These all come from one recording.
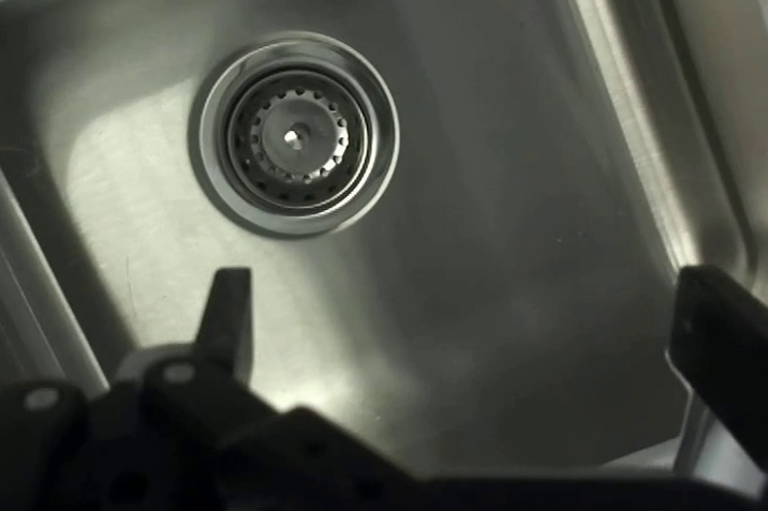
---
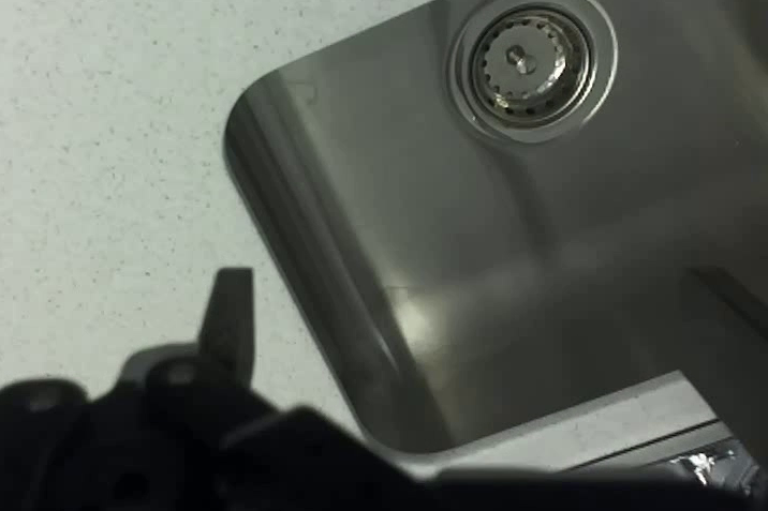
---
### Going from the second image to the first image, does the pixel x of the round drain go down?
yes

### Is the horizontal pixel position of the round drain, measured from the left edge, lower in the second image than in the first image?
no

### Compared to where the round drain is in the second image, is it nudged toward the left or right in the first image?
left

